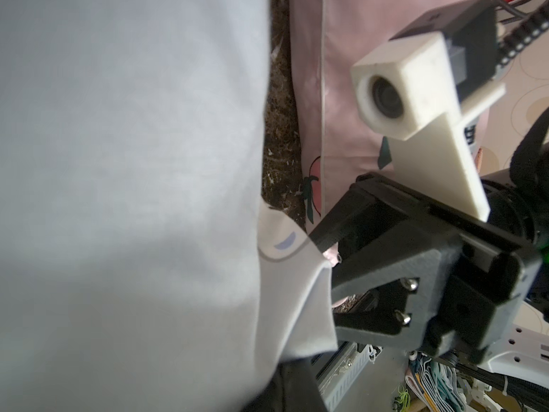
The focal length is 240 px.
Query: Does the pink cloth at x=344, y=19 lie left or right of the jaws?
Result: right
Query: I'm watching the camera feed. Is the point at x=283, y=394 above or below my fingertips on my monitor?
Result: below
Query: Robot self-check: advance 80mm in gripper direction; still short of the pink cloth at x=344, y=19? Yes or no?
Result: yes
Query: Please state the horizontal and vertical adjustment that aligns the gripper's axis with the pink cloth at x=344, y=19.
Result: 44mm to the right, then 118mm up
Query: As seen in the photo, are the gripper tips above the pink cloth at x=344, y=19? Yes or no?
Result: no
